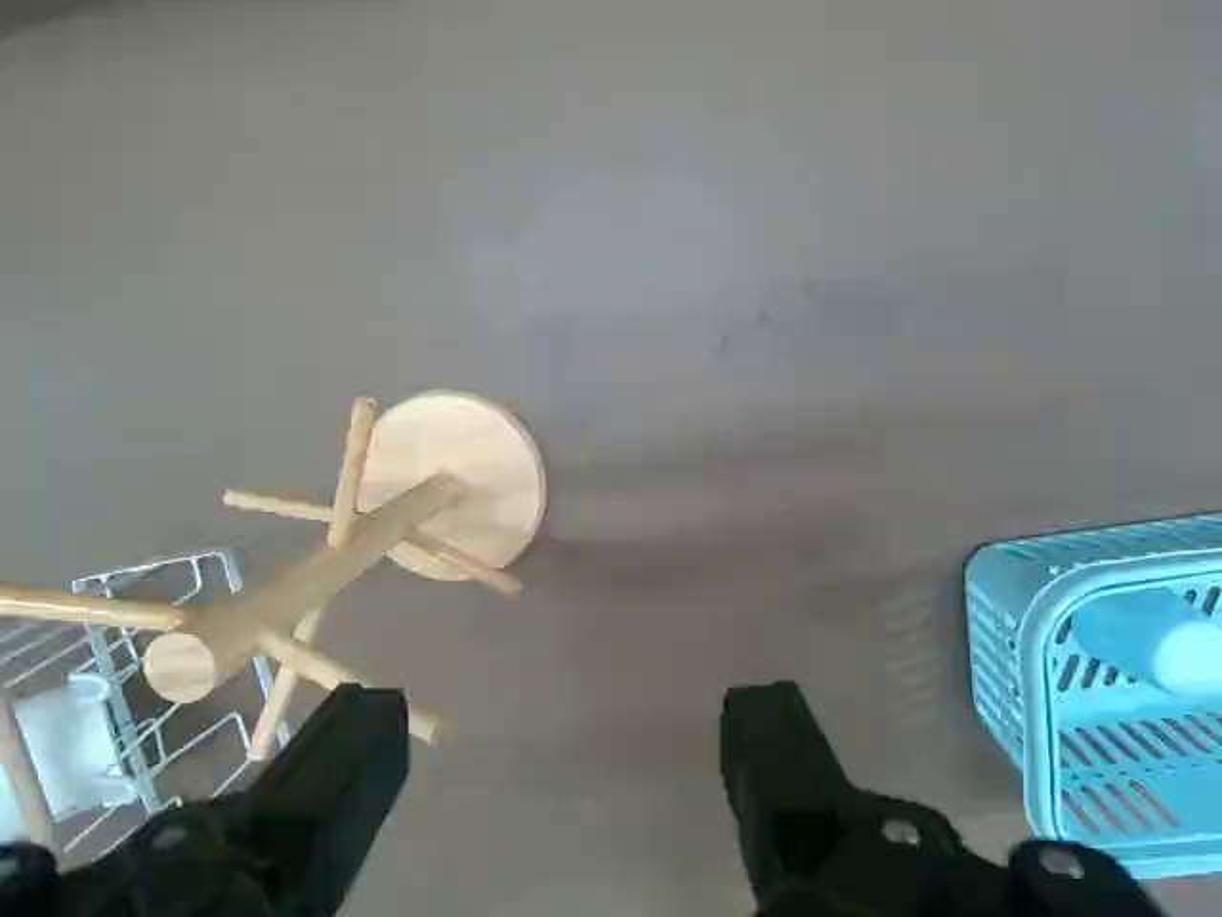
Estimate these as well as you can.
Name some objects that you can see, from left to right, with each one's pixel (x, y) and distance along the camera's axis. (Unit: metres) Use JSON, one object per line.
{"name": "white wire dish rack", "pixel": [107, 753], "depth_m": 0.483}
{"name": "wooden mug tree", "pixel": [449, 486], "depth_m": 0.553}
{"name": "light blue plastic basket", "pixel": [1114, 761], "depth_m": 0.542}
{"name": "light blue cup", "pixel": [1154, 637], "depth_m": 0.505}

